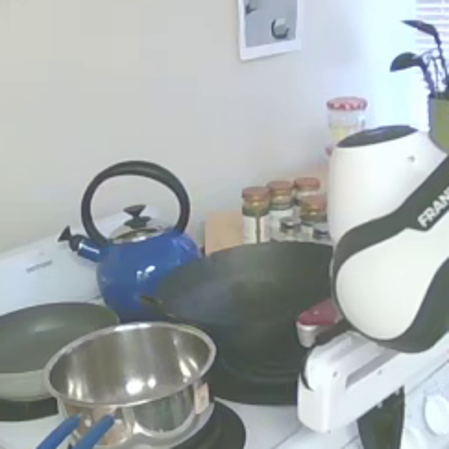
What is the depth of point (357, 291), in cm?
50.7
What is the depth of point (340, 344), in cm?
64.2
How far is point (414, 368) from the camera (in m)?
0.706
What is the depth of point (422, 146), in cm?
57.6
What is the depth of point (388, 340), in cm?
51.0
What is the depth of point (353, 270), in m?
0.508
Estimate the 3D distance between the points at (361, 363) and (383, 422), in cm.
9.3
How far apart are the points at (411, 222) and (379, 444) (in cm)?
33.0
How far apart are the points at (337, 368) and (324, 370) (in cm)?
1.2
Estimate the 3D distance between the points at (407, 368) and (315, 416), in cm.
11.6
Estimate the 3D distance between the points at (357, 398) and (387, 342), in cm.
15.8
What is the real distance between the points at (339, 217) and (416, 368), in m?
0.193
